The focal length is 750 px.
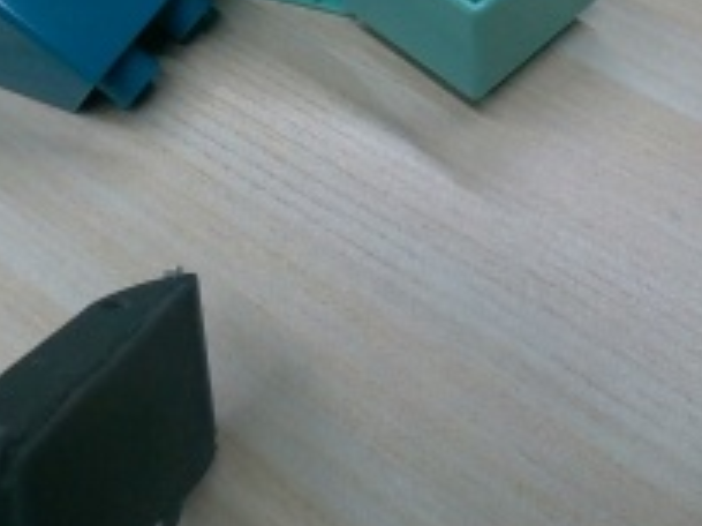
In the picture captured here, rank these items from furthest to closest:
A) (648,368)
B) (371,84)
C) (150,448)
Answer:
1. (371,84)
2. (648,368)
3. (150,448)

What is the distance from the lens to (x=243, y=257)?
11.7 centimetres

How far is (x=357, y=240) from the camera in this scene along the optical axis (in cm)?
11.5

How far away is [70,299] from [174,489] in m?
0.048

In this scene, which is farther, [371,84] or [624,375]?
[371,84]

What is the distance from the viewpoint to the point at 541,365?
0.102 m

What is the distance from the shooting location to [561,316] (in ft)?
0.343

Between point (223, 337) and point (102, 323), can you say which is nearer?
point (102, 323)

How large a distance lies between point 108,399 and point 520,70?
0.290 feet

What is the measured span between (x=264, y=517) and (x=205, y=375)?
0.024 meters

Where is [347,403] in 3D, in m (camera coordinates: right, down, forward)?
(0.000, 0.019, 0.104)

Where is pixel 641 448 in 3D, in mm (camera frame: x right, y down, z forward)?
(38, 24, 94)

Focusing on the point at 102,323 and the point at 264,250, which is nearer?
the point at 102,323

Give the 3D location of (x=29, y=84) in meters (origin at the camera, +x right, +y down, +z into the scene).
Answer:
(-0.052, -0.029, 0.133)

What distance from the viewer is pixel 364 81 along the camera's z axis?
0.130 m

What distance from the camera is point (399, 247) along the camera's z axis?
0.114 m

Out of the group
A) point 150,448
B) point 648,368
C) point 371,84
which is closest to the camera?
point 150,448

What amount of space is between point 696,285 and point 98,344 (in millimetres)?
79

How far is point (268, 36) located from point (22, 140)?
0.044m

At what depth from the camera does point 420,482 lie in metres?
0.097

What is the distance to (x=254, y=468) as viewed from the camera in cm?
10.2

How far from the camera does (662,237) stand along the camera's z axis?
10.8 centimetres
